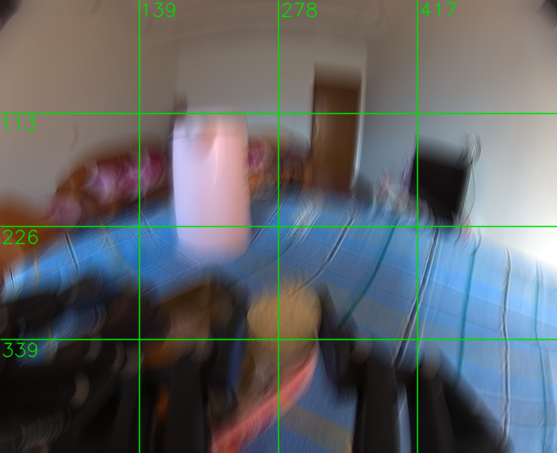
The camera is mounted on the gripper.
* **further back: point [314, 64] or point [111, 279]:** point [314, 64]
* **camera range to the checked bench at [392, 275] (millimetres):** 317
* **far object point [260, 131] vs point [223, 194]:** point [260, 131]
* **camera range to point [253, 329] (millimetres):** 95
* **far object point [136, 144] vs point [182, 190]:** point [136, 144]
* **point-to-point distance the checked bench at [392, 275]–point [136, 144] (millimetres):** 3447
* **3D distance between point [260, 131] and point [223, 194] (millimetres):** 4055
